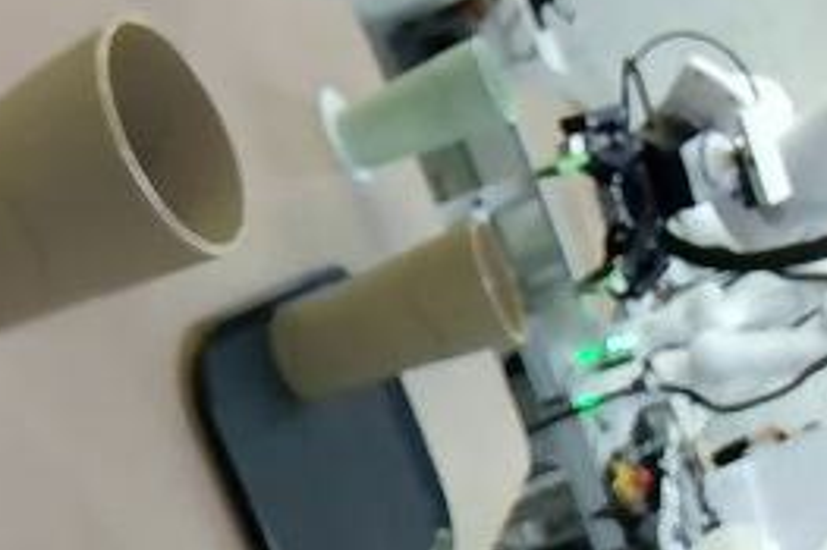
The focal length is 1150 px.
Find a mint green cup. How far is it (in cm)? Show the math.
Position in the image: (454, 99)
Edges: (336, 144), (506, 77)
Span in pixels = sqrt((506 - 336)^2 + (144 - 77)^2) = 183 px
Real span ≈ 17.3 cm
Depth = focal length * real span / span in pixels = 1150 * 17.3 / 183 = 108.7 cm
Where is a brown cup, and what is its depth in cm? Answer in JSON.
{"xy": [89, 180], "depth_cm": 33.7}
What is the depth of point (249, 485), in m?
0.678
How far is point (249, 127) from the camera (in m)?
0.878
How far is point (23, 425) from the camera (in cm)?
50.7
